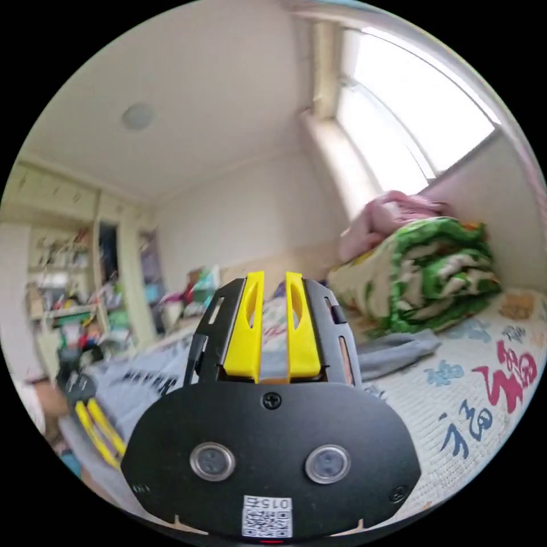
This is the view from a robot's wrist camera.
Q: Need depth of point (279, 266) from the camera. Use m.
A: 3.556m
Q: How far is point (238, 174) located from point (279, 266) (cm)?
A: 264.1cm
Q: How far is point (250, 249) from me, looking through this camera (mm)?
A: 3661mm
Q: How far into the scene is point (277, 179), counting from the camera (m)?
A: 3.481m
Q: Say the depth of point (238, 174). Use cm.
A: 364.0cm
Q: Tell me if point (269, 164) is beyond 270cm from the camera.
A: yes
